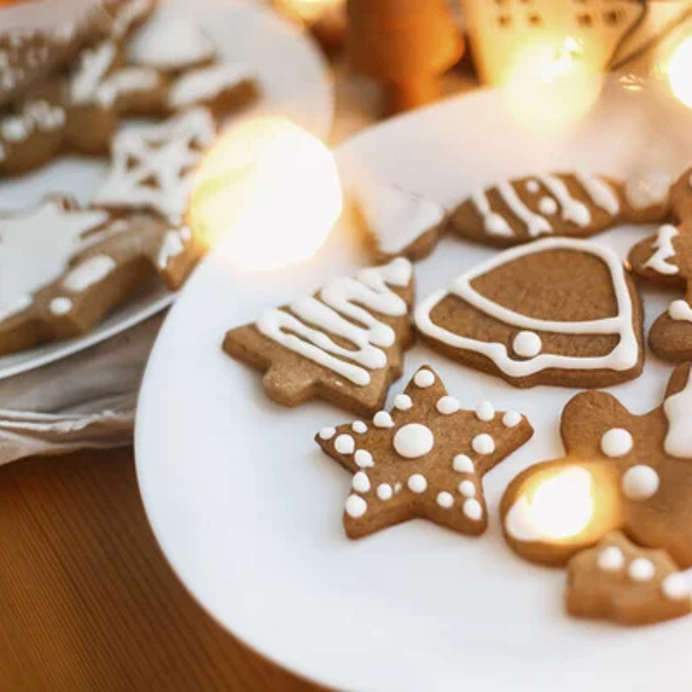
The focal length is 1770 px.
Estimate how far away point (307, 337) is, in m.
0.565
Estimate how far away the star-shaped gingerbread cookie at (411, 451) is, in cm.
52.7
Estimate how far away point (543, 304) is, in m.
0.563
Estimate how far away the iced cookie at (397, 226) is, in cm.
59.9
